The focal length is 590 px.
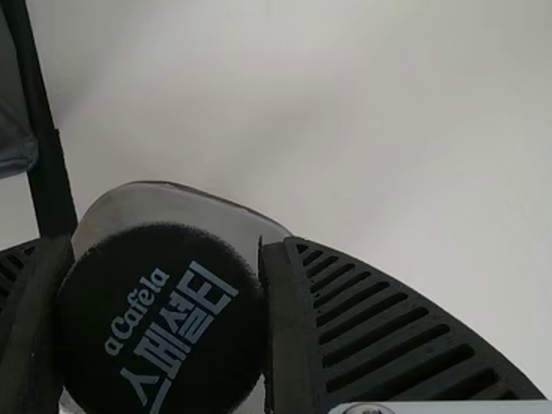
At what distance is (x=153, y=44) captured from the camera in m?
0.304

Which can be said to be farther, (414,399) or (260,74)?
(260,74)

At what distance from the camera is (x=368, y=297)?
9.7cm

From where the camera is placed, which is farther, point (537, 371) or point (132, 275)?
point (537, 371)

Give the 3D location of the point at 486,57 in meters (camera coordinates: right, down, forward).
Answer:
(0.108, -0.077, 0.320)

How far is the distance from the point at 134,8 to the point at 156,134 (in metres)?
0.074

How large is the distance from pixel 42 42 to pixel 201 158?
106mm

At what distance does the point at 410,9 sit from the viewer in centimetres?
32.3

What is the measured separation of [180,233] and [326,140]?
0.206m

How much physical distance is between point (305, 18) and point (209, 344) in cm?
25.1

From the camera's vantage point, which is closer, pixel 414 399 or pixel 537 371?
pixel 414 399

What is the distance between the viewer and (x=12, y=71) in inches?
10.76

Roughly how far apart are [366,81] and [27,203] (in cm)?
18.1

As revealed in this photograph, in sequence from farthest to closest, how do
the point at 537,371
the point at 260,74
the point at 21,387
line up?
the point at 260,74
the point at 537,371
the point at 21,387

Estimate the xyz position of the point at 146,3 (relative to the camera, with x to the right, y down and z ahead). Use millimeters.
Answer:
(-70, -109, 310)

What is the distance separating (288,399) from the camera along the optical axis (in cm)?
7.5

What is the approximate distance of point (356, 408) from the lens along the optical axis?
0.066m

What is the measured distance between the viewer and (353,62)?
312mm

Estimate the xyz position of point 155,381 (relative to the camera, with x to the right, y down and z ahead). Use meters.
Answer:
(-0.020, 0.030, 0.098)

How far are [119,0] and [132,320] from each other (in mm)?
255

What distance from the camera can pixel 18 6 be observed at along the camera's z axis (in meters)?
0.303

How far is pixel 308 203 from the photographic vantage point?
28.9 centimetres

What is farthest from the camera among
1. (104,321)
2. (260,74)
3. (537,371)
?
(260,74)
